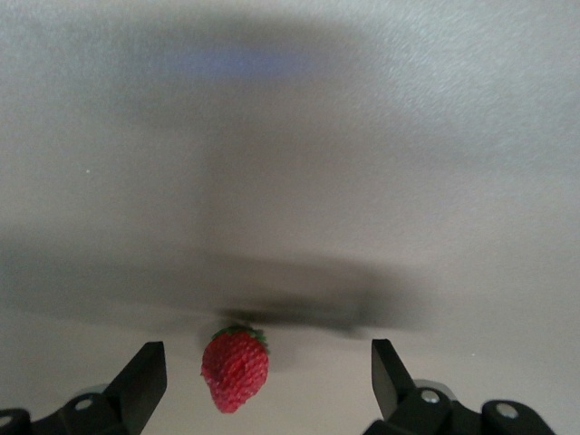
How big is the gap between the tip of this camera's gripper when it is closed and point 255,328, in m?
0.013

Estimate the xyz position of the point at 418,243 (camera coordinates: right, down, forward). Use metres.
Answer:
(0.053, 0.010, 0.147)

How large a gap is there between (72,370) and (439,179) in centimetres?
21.1

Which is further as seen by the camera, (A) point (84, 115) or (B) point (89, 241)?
(B) point (89, 241)

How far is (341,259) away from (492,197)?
0.065 meters

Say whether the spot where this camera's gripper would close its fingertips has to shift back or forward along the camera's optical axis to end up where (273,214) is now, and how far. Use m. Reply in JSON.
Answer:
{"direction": "back", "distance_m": 0.018}

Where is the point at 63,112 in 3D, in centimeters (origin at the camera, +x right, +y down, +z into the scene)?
(-8.8, -4.1, 13.4)

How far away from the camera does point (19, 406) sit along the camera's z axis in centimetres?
20.7

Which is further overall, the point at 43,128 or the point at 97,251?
the point at 97,251

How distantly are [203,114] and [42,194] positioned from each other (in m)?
0.081

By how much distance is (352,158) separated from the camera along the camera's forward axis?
134mm

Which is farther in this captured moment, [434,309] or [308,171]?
[434,309]

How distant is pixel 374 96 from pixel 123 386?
131mm

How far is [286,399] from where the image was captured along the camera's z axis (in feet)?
0.626

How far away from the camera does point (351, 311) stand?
164 millimetres

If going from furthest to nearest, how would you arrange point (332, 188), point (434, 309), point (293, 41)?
point (434, 309), point (332, 188), point (293, 41)

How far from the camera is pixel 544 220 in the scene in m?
0.139

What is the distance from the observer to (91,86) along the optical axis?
129 millimetres

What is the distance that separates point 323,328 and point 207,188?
0.283 feet

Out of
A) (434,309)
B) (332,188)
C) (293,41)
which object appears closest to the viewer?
(293,41)

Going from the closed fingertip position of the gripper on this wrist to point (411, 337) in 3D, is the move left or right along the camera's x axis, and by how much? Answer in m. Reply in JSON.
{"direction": "right", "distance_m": 0.068}

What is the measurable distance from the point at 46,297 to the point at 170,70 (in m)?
0.129

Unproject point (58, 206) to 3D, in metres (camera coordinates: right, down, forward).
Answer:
(-0.101, -0.006, 0.150)

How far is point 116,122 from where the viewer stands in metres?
0.134

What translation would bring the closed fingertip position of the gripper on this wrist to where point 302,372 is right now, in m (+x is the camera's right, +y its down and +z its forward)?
(0.016, 0.020, 0.018)

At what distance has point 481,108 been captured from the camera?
124 millimetres

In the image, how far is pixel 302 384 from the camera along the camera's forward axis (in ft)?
0.608
